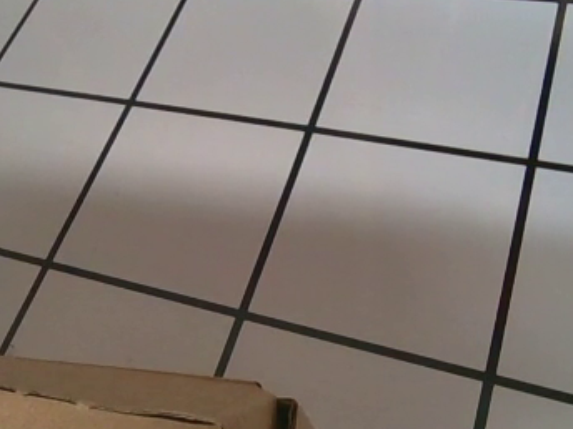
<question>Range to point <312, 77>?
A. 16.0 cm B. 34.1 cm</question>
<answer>B</answer>
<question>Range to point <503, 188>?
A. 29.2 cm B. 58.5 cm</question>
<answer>A</answer>
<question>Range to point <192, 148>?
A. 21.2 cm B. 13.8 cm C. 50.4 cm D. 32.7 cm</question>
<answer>D</answer>
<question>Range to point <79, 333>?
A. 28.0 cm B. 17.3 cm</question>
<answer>A</answer>
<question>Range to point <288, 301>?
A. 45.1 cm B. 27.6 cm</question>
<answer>B</answer>
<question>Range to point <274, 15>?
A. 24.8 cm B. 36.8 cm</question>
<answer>B</answer>
